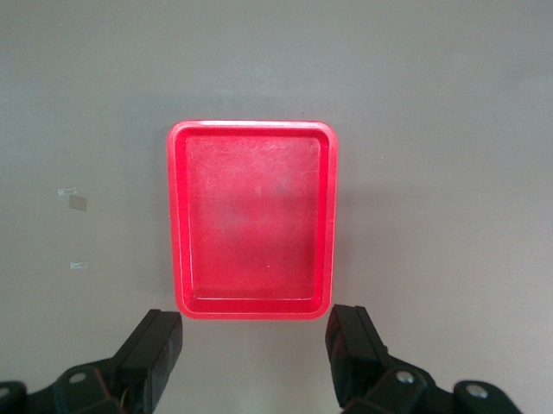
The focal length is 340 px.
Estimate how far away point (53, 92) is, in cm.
52.3
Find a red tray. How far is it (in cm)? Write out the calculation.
Position in the image: (252, 183)
Edge pixels: (251, 121), (251, 318)
Apparent size = 318 - 121 = 197 px
Physical size ≈ 32.8 cm
Depth = focal length × physical size / apparent size = 340 × 32.8 / 197 = 56.6 cm
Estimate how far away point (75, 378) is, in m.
0.14
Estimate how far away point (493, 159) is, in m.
0.55
